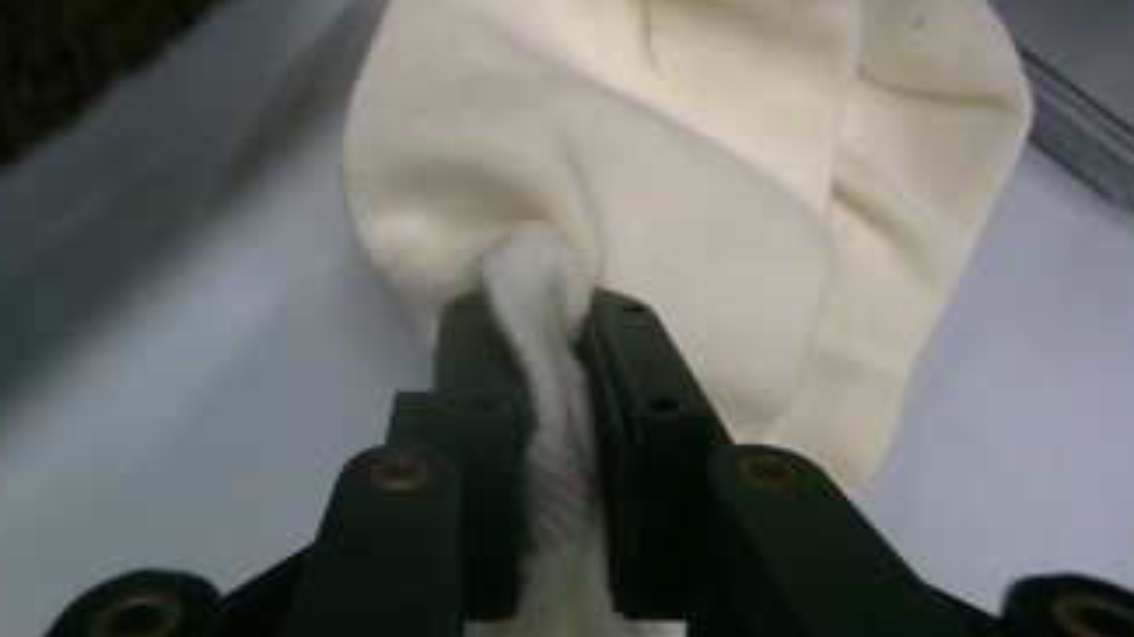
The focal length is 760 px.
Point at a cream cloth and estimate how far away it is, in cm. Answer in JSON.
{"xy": [677, 124], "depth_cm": 11.7}
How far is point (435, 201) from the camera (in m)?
0.105
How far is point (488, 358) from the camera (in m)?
0.085
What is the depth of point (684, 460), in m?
0.072
